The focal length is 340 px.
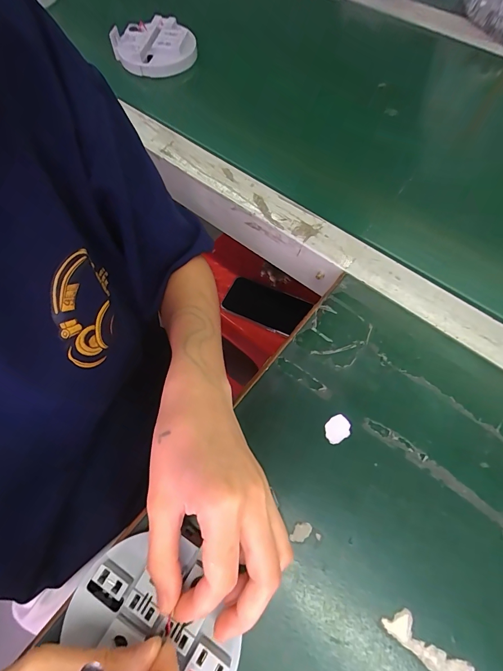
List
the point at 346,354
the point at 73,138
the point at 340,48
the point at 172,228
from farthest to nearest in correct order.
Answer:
1. the point at 340,48
2. the point at 172,228
3. the point at 346,354
4. the point at 73,138

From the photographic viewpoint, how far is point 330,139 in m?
0.661

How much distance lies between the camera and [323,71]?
511 mm

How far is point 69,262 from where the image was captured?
0.686ft

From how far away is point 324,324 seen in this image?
28.7cm

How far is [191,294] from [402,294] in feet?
0.618

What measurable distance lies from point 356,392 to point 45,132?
0.860 feet

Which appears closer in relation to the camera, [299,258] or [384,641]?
[384,641]

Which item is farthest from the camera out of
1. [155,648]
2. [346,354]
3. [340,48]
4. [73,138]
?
[340,48]

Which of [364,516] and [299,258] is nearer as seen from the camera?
[364,516]

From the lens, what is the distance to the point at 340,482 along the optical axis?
0.798 feet

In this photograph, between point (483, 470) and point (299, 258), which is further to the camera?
point (299, 258)

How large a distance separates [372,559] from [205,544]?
0.400 feet

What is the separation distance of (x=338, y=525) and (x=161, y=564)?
0.118m

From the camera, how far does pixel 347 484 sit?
243mm

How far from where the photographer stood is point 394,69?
0.451m

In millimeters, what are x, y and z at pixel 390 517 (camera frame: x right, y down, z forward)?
(96, 125, 233)

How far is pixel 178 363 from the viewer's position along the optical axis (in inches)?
9.43

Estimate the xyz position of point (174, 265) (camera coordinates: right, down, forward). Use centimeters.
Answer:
(-7.5, -6.8, 33.0)

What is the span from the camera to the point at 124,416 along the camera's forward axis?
0.326 metres

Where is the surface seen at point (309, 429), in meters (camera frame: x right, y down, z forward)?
(0.043, 0.071, 0.254)

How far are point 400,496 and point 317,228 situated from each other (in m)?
0.239

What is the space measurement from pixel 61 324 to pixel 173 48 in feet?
1.402
